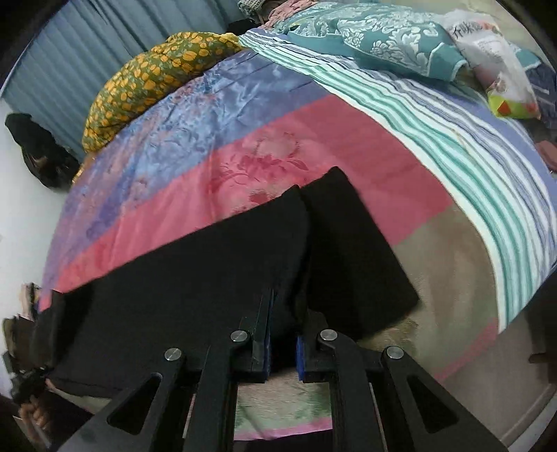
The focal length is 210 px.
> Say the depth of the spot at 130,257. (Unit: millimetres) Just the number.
253
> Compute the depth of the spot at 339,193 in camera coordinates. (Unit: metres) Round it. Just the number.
0.18
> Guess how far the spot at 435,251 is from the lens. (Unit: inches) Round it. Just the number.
5
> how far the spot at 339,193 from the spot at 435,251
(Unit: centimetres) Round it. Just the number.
9
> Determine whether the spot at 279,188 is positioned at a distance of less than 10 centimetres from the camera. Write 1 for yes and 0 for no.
0
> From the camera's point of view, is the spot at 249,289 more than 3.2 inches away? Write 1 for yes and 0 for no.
1
